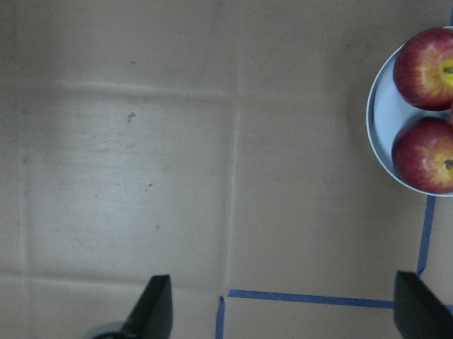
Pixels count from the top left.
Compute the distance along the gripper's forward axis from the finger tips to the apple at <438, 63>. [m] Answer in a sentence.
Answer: Along the tool axis, the apple at <438, 63> sits beyond the tool tip by 0.179 meters.
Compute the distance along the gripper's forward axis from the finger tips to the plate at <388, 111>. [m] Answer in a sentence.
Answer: Along the tool axis, the plate at <388, 111> sits beyond the tool tip by 0.247 meters.
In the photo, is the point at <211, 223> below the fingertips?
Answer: No.
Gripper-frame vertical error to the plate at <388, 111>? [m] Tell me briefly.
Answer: It's 0.079 meters up in the gripper's frame.
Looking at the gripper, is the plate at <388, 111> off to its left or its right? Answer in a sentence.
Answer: With respect to the fingers, the plate at <388, 111> is located on the right.
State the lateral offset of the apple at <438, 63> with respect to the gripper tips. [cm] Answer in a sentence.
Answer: Taken left-right from the claw, the apple at <438, 63> is located 15.4 centimeters to the right.
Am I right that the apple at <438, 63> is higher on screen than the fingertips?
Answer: Yes.
